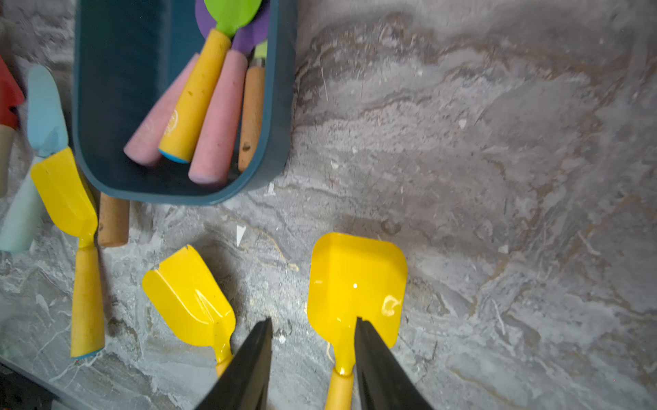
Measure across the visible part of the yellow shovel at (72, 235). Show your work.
Actual size ≈ 19.9 cm
Endpoints: (54, 154), (98, 350)
Apparent size = √((98 - 54)² + (350 - 154)²) = 201 px
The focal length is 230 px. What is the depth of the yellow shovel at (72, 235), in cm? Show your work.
Distance = focal length × actual size / apparent size = 230 × 19.9 / 201 = 22.8 cm
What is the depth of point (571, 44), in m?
0.15
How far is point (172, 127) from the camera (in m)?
0.18
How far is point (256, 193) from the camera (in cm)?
21.0
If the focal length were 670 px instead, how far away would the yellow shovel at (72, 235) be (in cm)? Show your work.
Distance = focal length × actual size / apparent size = 670 × 19.9 / 201 = 66.3 cm
